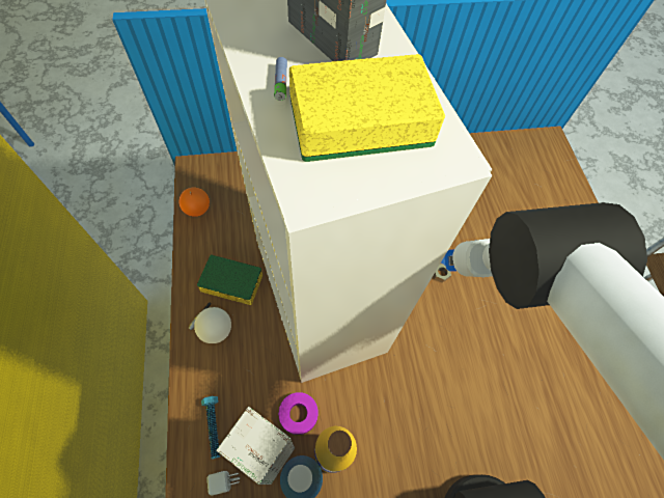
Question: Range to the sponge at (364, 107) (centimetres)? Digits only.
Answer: 34.6

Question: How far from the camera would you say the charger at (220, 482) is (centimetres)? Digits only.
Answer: 71.0

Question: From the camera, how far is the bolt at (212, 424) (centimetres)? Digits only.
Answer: 76.5

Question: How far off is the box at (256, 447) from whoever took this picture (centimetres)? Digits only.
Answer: 58.8

